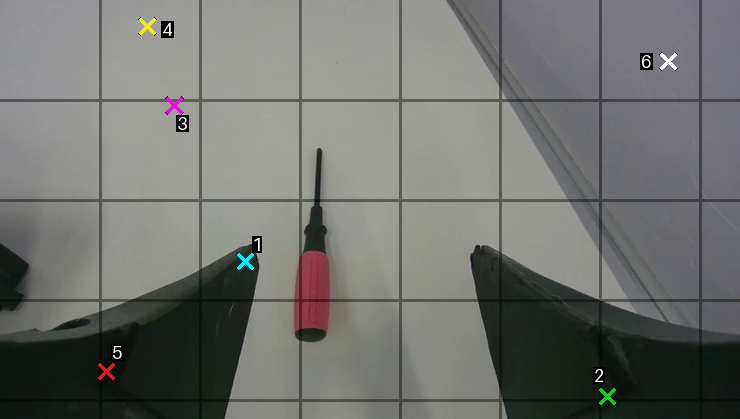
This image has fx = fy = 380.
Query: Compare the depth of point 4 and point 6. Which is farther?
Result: Point 4.
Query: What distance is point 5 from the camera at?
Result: 2.5 inches.
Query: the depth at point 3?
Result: 12.9 inches.
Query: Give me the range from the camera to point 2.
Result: 2.6 inches.
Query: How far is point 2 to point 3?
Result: 14.1 inches.
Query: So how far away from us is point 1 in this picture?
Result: 5.3 inches.
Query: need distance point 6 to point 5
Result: 16.0 inches.
